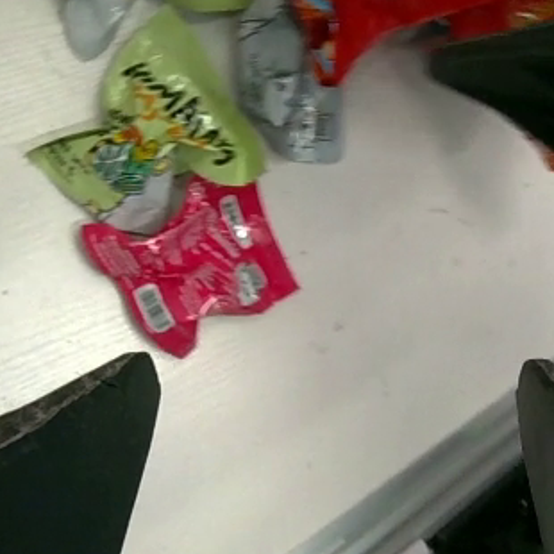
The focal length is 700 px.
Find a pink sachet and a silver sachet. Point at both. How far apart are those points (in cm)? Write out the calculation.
Pink sachet: at (184, 261), depth: about 33.8 cm
Silver sachet: at (274, 81), depth: about 33.7 cm
Difference across the image: about 9.7 cm
Depth difference = 33.8 - 33.7 = 0.1 cm
Total distance = sqrt(difference across the image^2 + depth difference^2) = sqrt(9.7^2 + 0.1^2) = 9.7 cm
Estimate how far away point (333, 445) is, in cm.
41.4
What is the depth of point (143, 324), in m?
0.332
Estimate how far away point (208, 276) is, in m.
0.341
